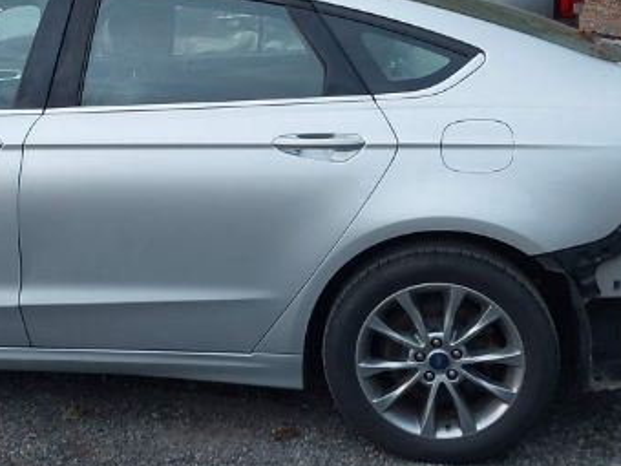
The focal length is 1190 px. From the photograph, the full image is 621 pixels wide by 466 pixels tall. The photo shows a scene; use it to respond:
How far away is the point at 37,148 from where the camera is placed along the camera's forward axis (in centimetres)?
373

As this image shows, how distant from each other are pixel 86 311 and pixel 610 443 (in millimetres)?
1749

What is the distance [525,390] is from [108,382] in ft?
5.13

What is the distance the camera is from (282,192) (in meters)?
3.67

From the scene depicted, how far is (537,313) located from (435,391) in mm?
395

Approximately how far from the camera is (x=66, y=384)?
4.42 meters

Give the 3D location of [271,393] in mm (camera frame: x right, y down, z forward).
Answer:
(-149, 584, 4405)

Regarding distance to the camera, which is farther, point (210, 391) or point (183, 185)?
point (210, 391)

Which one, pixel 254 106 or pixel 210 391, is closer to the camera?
pixel 254 106

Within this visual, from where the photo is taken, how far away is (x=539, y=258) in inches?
144

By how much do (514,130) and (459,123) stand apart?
16cm

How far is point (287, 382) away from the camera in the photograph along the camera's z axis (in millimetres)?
3894

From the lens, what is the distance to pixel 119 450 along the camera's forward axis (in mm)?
3886

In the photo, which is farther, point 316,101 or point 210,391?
point 210,391

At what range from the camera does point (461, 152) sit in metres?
3.65

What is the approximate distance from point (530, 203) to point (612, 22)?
19.4 meters

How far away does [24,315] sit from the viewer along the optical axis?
3.83 metres

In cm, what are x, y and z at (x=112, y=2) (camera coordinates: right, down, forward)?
(-66, -77, 391)

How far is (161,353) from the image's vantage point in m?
3.88

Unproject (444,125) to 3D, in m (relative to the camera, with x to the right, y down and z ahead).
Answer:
(0.40, -0.33, 3.68)

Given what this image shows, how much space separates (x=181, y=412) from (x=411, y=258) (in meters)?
1.09
